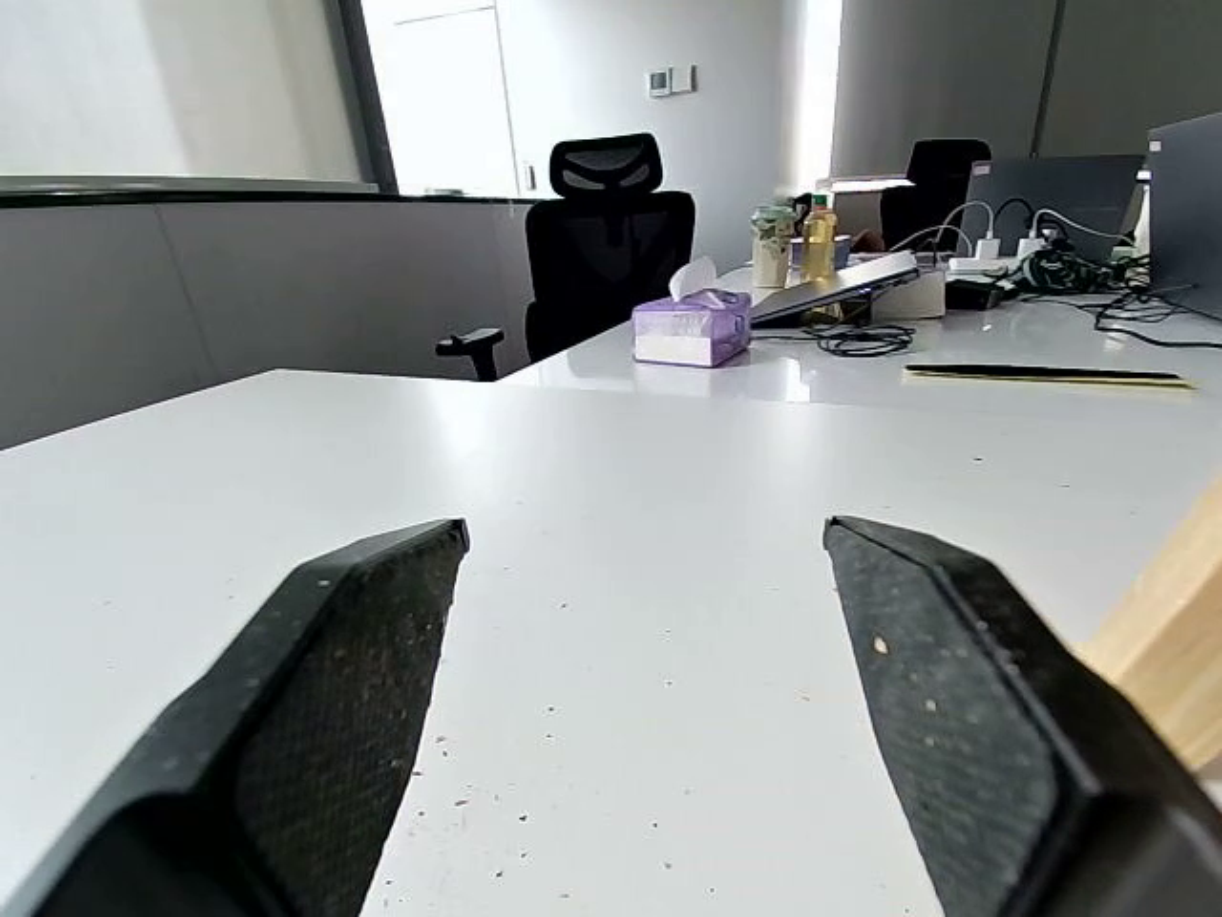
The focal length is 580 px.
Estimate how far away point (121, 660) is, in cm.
21.7
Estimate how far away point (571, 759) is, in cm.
17.1
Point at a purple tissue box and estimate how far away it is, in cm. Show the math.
Location: (701, 329)
Edges: (634, 328), (749, 328)
Size in the image = 749 - 634 = 115 px
Actual size ≈ 12.8 cm
Depth = focal length × actual size / size in the image = 580 × 12.8 / 115 = 64.6 cm
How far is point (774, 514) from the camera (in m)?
0.301
